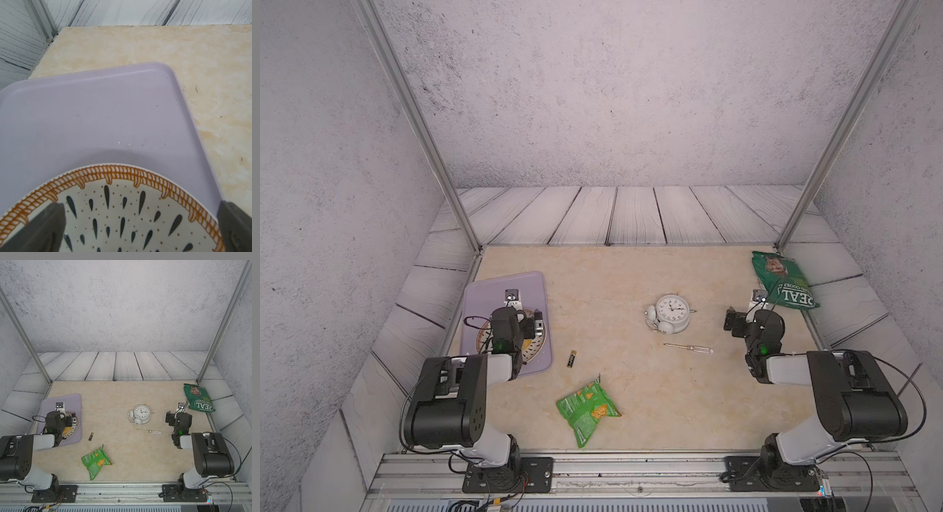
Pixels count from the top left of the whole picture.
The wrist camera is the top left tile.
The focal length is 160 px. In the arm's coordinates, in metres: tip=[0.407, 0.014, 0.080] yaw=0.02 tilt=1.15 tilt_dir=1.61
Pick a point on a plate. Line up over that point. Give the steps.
Plate: at (124, 199)
Spot straight below the gripper: (138, 220)
Error right in the picture: about -0.012 m
Error up in the picture: about 0.015 m
Picture right, in the arm's axes = (cos(yaw), sin(yaw)) = (cos(0.02), sin(0.02)) = (1.000, 0.020)
Picture up, in the arm's axes = (-sin(yaw), cos(yaw)) = (-0.020, 1.000)
Move = error right * picture right + error up * picture up = -0.012 * (1.000, 0.020) + 0.015 * (-0.020, 1.000) = (-0.012, 0.015) m
Goal = tip + move = (0.407, 0.014) + (-0.012, 0.015) = (0.395, 0.029) m
Distance to move = sqrt((-0.012)^2 + 0.015^2) = 0.019 m
Lined up before the move (within 0.02 m)? 0.019 < 0.02, so yes
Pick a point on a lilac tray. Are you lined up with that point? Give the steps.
Lilac tray: at (85, 110)
Spot straight below the gripper: (138, 220)
Error right in the picture: about -0.070 m
Error up in the picture: about 0.121 m
Picture right, in the arm's axes = (cos(yaw), sin(yaw)) = (cos(0.02), sin(0.02)) = (1.000, 0.020)
Picture up, in the arm's axes = (-sin(yaw), cos(yaw)) = (-0.020, 1.000)
Move = error right * picture right + error up * picture up = -0.070 * (1.000, 0.020) + 0.121 * (-0.020, 1.000) = (-0.072, 0.120) m
Goal = tip + move = (0.407, 0.014) + (-0.072, 0.120) = (0.335, 0.134) m
Distance to move = sqrt((-0.072)^2 + 0.120^2) = 0.140 m
Lined up (within 0.02 m)? 0.140 >= 0.02, so no
